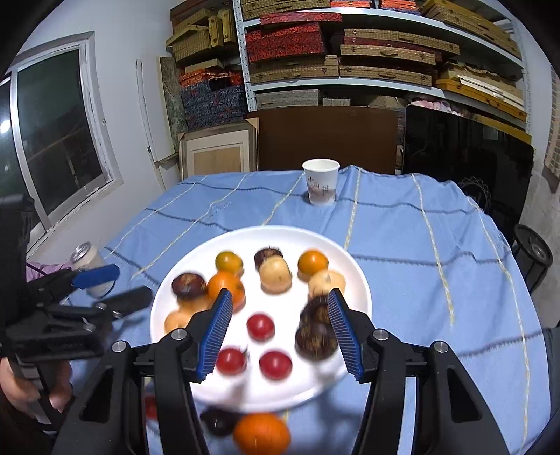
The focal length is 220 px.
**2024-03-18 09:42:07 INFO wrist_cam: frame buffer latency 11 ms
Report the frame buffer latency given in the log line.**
The frame buffer latency is 11 ms.

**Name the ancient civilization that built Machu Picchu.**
Machu Picchu was built by the Inca civilization.

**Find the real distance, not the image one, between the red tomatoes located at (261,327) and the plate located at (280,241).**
5.8 in

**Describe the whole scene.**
A table covered with a blue cloth holds a large white plate of round red, orange, pale and dark produce, with a few more pieces near its front edge. A white cup stands at the back of the table, and shelves stacked with cases rise behind it. Black gripper fingers with blue tips reach in from the bottom, and another dark device is held at the left.

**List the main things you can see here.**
There is a white plate of round produce, a paper cup, a blue tablecloth, a window, shelves stacked with cases, a stool and black gripper fingers with blue tips.

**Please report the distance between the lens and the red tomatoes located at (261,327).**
8.0 in

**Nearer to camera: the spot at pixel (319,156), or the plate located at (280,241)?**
The plate located at (280,241)

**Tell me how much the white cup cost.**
Can't tell from the photo.

